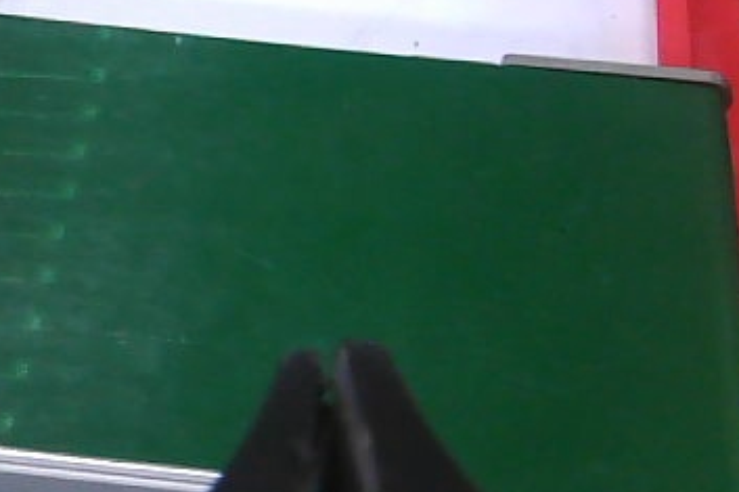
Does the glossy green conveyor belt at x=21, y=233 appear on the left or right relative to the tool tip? left
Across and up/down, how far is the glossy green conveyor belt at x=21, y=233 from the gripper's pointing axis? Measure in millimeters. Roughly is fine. left: 98, then down: 65
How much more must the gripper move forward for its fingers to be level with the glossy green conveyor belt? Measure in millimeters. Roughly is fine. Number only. 190
